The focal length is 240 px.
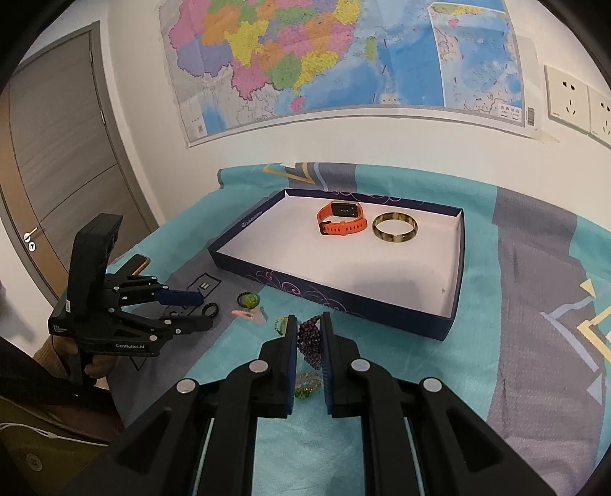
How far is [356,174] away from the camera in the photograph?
39.9cm

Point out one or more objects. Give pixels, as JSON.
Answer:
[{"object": "purple beaded bracelet", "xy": [308, 341]}]

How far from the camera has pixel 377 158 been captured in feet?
1.238

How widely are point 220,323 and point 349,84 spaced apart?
414 mm

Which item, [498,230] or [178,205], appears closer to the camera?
[498,230]

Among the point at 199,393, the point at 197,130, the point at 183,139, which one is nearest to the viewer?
the point at 199,393

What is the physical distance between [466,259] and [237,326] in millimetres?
266

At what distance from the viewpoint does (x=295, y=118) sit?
0.413 m

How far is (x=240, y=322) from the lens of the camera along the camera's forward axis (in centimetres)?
23.3

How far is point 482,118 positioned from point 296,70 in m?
0.337

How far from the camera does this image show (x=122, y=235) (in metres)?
1.104

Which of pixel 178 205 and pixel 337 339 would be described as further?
pixel 178 205

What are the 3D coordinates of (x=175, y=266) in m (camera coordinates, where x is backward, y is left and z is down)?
(-0.341, 0.214, 0.005)

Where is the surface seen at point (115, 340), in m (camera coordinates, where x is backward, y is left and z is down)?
(-0.135, 0.155, 0.062)

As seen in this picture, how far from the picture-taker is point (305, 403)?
6.14 inches

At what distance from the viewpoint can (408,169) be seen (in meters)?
0.349

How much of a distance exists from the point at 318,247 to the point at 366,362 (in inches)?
8.93

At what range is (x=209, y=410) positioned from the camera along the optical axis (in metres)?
0.063
